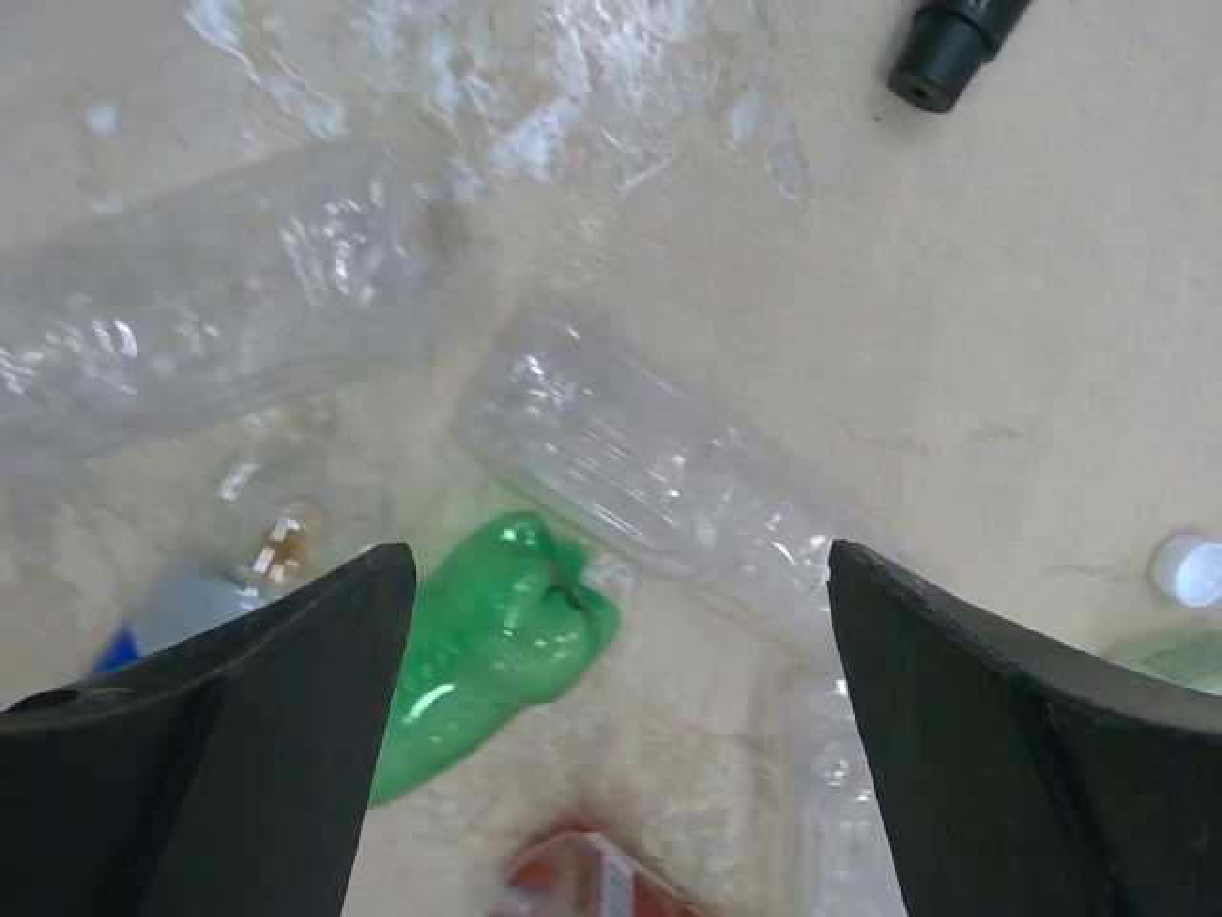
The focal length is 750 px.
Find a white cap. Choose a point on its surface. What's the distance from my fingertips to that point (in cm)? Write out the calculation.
Where the fingertips would meet: pixel (619, 560), depth ≈ 14.9 cm
White cap: pixel (1186, 568), depth ≈ 33.0 cm
Forward = object depth - fingertip depth = 33.0 - 14.9 = 18.1 cm
Right of the fingertips ≈ 25.1 cm
Down from the fingertips ≈ 2.6 cm
Straight-line distance = sqrt(forward^2 + right^2 + down^2) = sqrt(18.1^2 + 25.1^2 + 2.6^2) = 31.1 cm
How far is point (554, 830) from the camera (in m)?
0.32
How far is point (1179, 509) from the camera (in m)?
0.34
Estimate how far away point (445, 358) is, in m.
0.26
